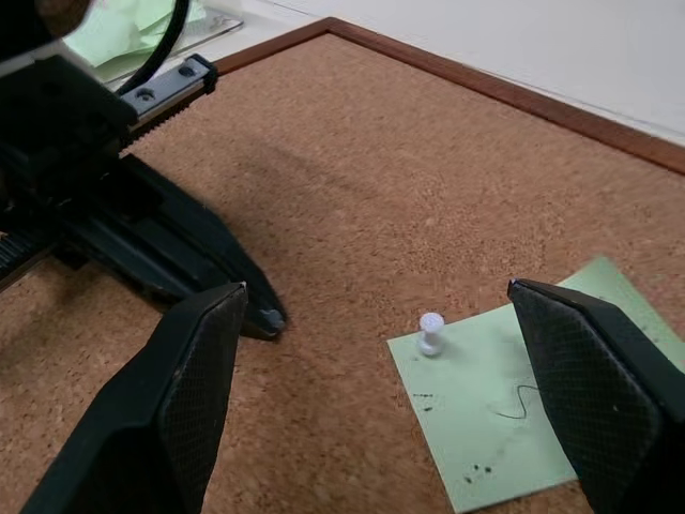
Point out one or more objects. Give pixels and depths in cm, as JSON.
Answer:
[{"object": "whitish pushpin", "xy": [430, 334], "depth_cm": 11.9}]

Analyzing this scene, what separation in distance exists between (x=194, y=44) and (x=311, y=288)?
0.30 meters

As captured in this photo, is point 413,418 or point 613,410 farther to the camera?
point 413,418

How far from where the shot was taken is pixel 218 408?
0.264 feet

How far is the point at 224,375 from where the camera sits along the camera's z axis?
3.33 inches

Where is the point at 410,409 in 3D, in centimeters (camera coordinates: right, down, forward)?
(2.1, 4.3, 11.8)

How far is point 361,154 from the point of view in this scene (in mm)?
199

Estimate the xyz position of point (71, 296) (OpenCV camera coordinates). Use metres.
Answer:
(-0.099, 0.014, 0.154)

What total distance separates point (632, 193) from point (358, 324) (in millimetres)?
128

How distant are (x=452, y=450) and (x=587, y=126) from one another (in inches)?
6.70

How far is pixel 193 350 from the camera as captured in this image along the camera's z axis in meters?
0.07

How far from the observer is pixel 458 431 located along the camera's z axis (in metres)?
0.11

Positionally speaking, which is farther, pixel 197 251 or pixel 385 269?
pixel 385 269

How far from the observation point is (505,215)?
0.17 metres

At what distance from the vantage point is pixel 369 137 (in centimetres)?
20.8

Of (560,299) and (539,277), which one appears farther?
(539,277)

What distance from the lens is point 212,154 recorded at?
0.21 m

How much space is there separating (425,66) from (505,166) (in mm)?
101
